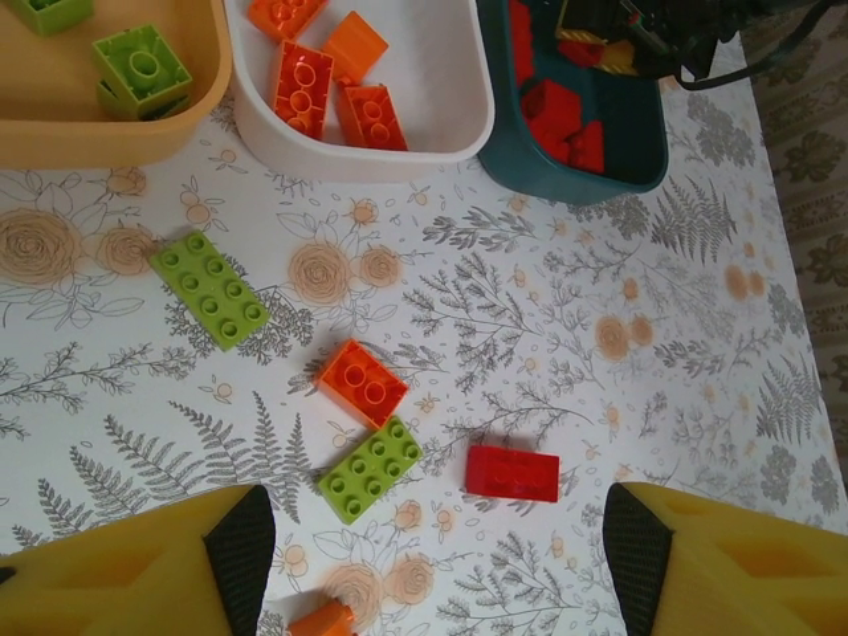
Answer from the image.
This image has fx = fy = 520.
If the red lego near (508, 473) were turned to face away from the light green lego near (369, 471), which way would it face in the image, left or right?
right
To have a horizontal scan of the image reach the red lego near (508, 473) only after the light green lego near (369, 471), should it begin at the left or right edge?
left
